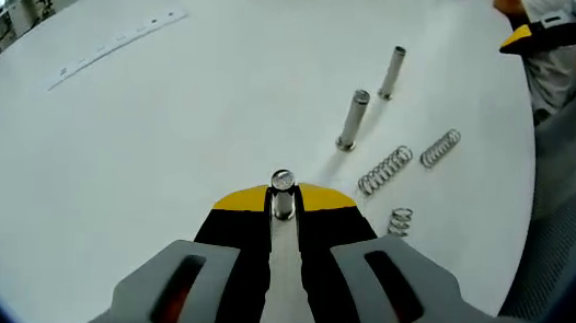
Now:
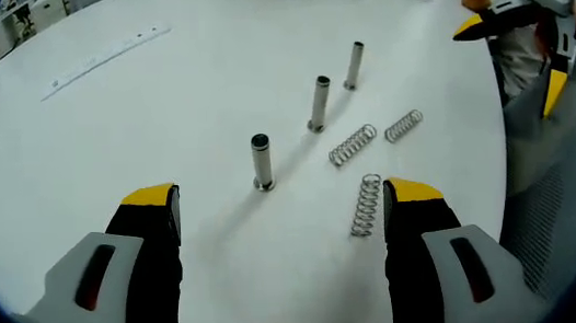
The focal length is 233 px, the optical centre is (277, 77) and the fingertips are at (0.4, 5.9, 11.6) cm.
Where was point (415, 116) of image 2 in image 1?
[453, 137]
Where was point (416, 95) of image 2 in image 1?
[451, 111]
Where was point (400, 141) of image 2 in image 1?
[436, 167]
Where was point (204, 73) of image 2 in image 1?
[222, 68]
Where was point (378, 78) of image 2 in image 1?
[412, 86]
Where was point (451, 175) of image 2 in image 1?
[482, 209]
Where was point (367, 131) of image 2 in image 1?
[402, 155]
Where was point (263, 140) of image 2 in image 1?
[286, 176]
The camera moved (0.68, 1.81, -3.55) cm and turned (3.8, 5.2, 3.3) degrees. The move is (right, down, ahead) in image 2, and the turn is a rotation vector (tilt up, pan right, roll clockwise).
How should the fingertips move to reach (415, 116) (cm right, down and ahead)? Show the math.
In image 1: (453, 137)
Lens distortion: too large to triangulate
Depth ≈ 21.7 cm
Right of the camera ≈ 14.9 cm
Down from the camera ≈ 4.2 cm
Offset = (right, down, depth) - fingertips = (14.9, 4.2, 21.7) - (0.4, 5.9, 11.6) = (14.5, -1.7, 10.1) cm
Between the fingers? no
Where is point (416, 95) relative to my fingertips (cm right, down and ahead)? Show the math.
In image 1: (451, 111)
Lens distortion: too large to triangulate
Depth ≈ 25.9 cm
Right of the camera ≈ 17.8 cm
Down from the camera ≈ 2.3 cm
Offset = (right, down, depth) - fingertips = (17.8, 2.3, 25.9) - (0.4, 5.9, 11.6) = (17.4, -3.6, 14.3) cm
Between the fingers? no
